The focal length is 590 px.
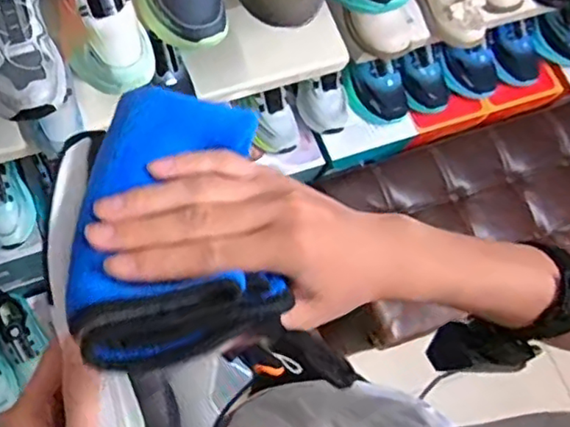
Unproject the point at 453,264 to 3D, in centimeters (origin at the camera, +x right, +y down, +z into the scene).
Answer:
(9.5, 3.3, 39.3)

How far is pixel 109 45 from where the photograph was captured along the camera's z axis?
0.660 m

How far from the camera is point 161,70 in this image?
94.8 cm

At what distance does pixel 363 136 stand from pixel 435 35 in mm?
238

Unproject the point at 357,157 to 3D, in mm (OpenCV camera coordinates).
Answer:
(135, -116, 1355)

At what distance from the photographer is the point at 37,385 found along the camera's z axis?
31.9 centimetres

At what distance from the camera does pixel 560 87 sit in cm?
150.7

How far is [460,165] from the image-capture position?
4.714 ft

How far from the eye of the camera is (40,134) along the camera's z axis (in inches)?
34.94

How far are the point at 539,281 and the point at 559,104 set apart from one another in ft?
3.978

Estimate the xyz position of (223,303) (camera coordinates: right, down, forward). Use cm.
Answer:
(-3.0, 4.2, 27.0)

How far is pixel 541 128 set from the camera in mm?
1504

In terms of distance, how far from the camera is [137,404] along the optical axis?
1.069 ft

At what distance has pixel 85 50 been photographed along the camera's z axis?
668 millimetres

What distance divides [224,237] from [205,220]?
0.013m

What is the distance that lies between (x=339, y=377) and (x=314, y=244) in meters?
0.065
